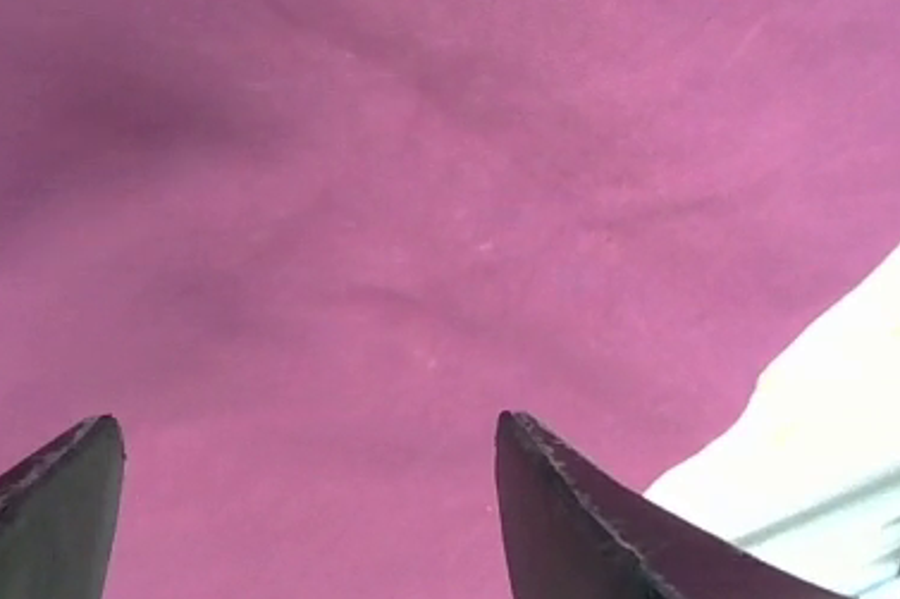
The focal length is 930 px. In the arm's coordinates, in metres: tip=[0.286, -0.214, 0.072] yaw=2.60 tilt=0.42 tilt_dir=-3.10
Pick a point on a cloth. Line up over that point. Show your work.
Cloth: at (301, 84)
Spot straight below the gripper: (213, 221)
Gap right in the picture ≈ 0.021 m
Gap up in the picture ≈ 0.028 m
Picture right, in the arm's axes = (cos(yaw), sin(yaw)) = (cos(2.60), sin(2.60)) = (-0.857, 0.516)
Picture up, in the arm's axes = (-sin(yaw), cos(yaw)) = (-0.516, -0.857)
Move = gap right × picture right + gap up × picture up = 0.021 × (-0.857, 0.516) + 0.028 × (-0.516, -0.857) = (-0.032, -0.013) m
New position = tip + move = (0.286, -0.214) + (-0.032, -0.013) = (0.254, -0.227) m
Length of the move = √((-0.032)² + (-0.013)²) = 0.035 m
Lined up before the move (within 0.02 m)? 0.035 ≥ 0.02, so no
